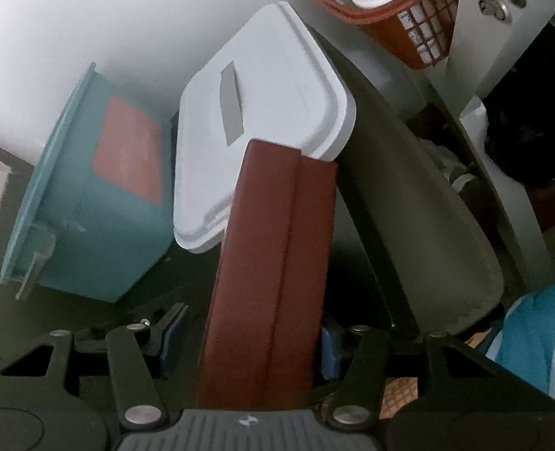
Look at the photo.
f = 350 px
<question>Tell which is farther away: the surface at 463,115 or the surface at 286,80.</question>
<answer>The more distant is the surface at 463,115.</answer>
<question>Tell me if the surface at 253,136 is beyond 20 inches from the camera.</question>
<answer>no</answer>
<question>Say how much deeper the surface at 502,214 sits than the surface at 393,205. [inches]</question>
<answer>Just about 7.4 inches.</answer>
